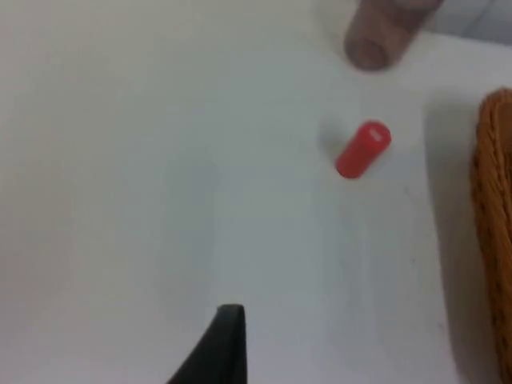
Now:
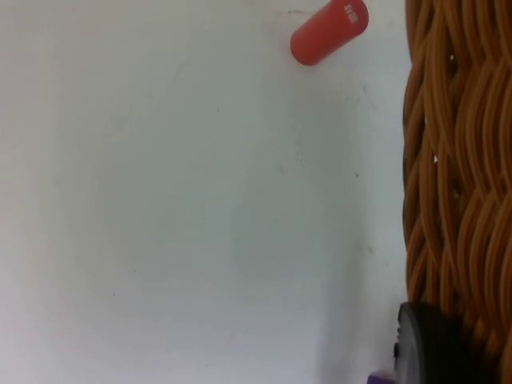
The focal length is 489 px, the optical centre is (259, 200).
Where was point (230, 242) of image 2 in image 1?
[309, 331]
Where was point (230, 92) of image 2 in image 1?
[292, 209]
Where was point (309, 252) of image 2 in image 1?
[383, 335]
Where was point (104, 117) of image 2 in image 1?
[199, 241]
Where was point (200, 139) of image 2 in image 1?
[273, 248]
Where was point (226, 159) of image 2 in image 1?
[297, 262]
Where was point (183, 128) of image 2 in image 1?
[259, 241]
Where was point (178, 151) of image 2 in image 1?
[257, 260]
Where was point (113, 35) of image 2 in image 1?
[201, 183]
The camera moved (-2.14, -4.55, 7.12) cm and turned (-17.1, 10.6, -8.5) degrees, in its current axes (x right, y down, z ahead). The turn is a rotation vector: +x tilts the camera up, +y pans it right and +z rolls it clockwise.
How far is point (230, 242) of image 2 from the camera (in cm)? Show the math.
In image 1: (309, 331)
Lens distortion: small
Corrected for the turn = (309, 331) rotated by (17.1, -10.6, 8.5) degrees = (209, 181)
Parallax in y = 181 - 242 = -61 px
Pixels from centre = 181 - 200 = -19 px
Depth = (focal length * move down - pixels from centre * move ahead) / parallax = (489 * (-4.55) - (-19) * 7.12) / (-61) = (-2224.95 - (-135.28)) / (-61) = -2089.67 / (-61) = 34.3 cm
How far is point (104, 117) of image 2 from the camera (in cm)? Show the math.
In image 1: (199, 241)
Lens distortion: small
Corrected for the turn = (199, 241) rotated by (17.1, -10.6, 8.5) degrees = (106, 75)
Parallax in y = 75 - 117 = -42 px
Pixels from centre = 75 - 200 = -125 px
Depth = (focal length * move down - pixels from centre * move ahead) / parallax = (489 * (-4.55) - (-125) * 7.12) / (-42) = (-2224.95 - (-890)) / (-42) = -1334.95 / (-42) = 31.8 cm
